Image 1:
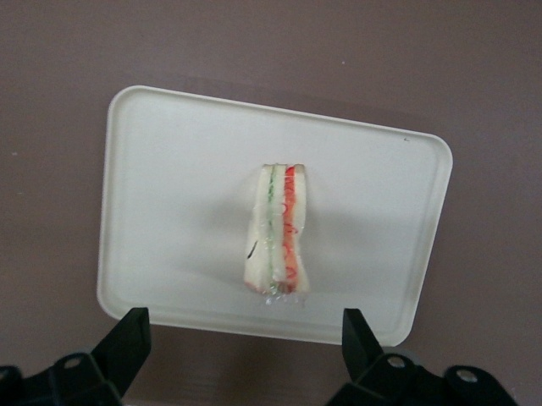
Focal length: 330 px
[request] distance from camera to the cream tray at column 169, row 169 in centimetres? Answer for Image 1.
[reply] Roughly 36.1cm
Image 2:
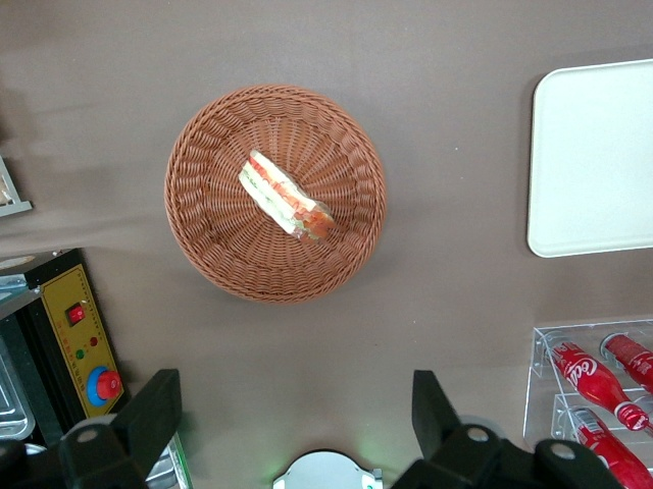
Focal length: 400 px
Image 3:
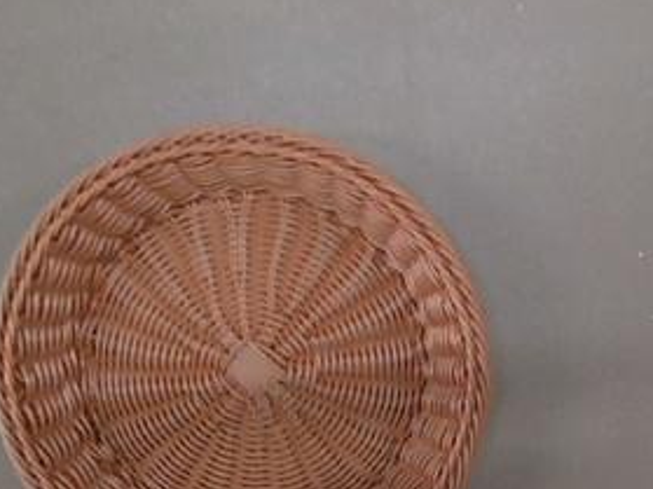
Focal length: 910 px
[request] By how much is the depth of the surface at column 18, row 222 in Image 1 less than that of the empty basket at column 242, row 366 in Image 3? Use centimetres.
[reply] 22.2cm
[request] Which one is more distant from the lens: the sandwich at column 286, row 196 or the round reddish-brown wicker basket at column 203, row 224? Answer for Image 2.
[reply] The round reddish-brown wicker basket
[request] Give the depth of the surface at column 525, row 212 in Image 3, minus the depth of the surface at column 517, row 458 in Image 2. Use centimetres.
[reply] 47.9cm
